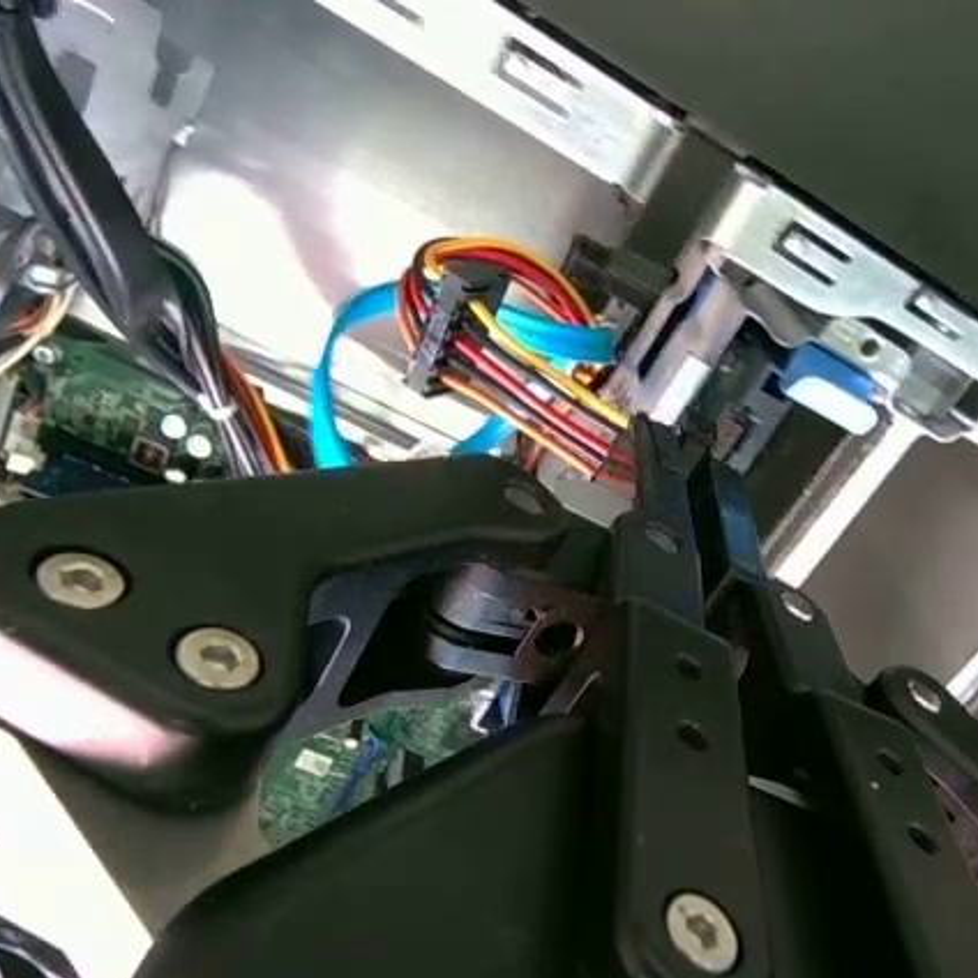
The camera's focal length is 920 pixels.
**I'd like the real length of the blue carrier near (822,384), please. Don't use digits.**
Two centimetres.

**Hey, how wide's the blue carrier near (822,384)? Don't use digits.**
One centimetre.

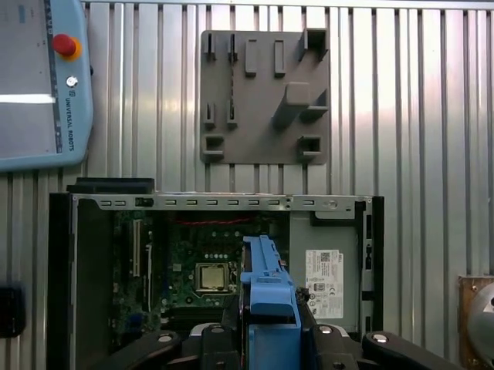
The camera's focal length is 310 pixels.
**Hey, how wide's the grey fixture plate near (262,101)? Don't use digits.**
Twenty centimetres.

